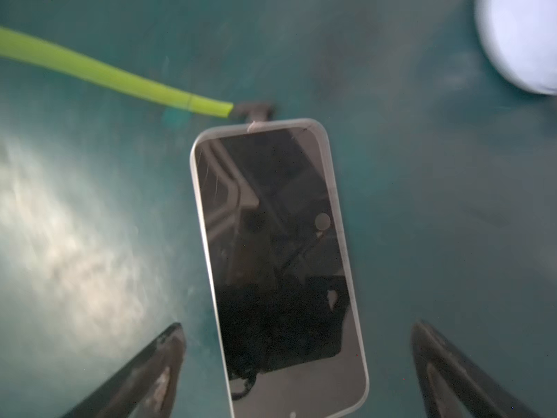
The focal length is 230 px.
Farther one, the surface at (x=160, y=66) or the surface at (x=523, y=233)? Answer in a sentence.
The surface at (x=523, y=233) is farther.
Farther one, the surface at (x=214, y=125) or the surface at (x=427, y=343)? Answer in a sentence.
The surface at (x=214, y=125) is farther.
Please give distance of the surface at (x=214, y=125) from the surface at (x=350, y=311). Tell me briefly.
Somewhere around 0.135 meters.
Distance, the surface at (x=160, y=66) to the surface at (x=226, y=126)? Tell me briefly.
Roughly 0.049 meters.
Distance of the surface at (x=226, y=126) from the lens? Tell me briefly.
About 0.142 meters from the camera.
